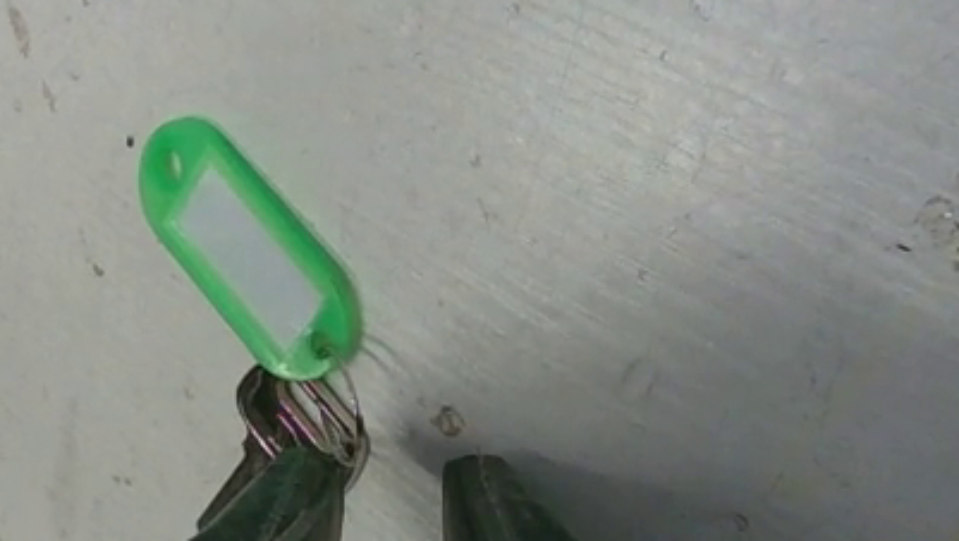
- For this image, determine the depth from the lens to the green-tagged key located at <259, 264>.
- 6.3 in.
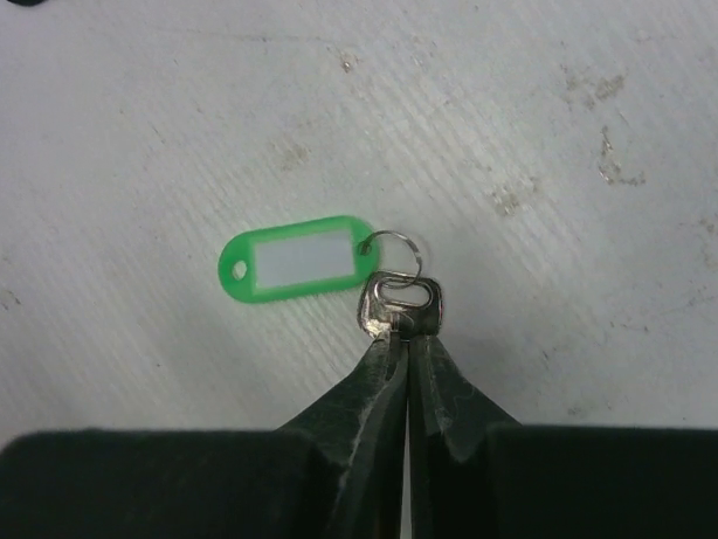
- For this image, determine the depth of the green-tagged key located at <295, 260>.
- 6.0 in.
